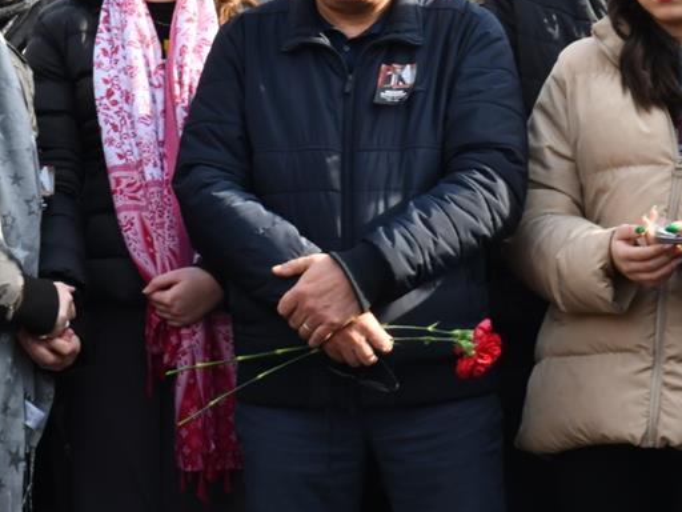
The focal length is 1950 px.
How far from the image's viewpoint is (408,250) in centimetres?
432

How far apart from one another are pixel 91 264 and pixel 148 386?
1.10ft

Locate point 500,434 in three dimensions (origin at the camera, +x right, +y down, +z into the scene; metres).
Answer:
(0.37, 0.41, 4.58)

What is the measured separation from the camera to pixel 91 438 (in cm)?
479

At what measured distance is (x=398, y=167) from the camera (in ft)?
14.8

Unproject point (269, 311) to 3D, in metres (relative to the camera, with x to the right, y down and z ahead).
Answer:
(-0.16, 0.13, 4.52)

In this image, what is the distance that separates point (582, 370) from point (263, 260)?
76 centimetres

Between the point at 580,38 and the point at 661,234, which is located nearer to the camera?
the point at 661,234

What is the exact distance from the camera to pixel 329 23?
4659 millimetres

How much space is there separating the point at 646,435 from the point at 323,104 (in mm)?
1065

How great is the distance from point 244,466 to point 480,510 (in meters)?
0.56

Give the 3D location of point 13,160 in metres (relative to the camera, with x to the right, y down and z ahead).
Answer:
(-0.80, -0.23, 4.78)

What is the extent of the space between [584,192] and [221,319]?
3.14ft

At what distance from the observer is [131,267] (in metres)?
4.81

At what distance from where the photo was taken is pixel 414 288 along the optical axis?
444 cm

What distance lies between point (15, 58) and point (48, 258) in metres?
0.54

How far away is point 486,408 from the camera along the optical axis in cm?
454

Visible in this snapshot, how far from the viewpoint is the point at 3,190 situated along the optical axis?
4.75m

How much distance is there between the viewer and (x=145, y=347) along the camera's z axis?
480cm
